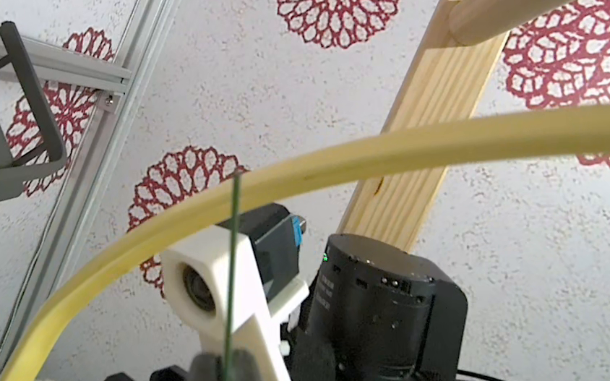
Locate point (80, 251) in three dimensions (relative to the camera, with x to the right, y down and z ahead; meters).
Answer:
(-0.317, 0.079, 0.663)

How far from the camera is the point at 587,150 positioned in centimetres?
9.3

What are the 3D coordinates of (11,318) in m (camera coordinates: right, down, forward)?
(-0.395, 0.160, 0.637)

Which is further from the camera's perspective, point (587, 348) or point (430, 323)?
point (587, 348)

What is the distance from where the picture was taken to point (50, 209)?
613 millimetres

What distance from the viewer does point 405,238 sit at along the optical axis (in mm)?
343

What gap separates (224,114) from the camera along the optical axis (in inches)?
25.23

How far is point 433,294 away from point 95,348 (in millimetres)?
599

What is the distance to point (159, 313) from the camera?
0.684 m

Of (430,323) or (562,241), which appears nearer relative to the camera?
(430,323)

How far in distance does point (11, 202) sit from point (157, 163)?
189 mm

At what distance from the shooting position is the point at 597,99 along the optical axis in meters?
0.636

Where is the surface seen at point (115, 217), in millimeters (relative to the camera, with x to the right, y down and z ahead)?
(-267, 34, 659)

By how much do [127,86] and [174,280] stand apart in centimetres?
51.4

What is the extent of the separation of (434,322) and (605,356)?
1.764ft

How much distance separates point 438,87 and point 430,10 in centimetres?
33.9

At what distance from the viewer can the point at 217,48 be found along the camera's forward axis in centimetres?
62.9

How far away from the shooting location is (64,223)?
62.4 centimetres

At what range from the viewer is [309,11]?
2.044 feet

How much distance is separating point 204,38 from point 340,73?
18.9 cm
